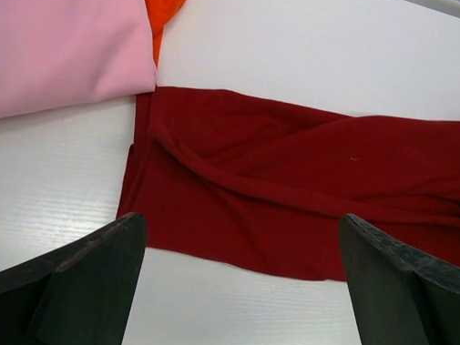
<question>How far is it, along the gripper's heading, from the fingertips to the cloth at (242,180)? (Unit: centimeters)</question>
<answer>14.0</answer>
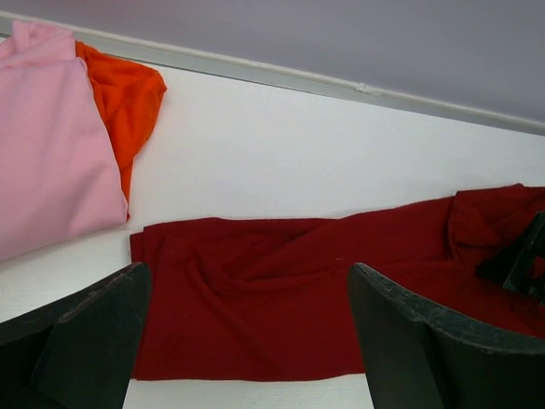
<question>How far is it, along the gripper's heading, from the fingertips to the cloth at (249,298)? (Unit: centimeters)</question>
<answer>10.8</answer>
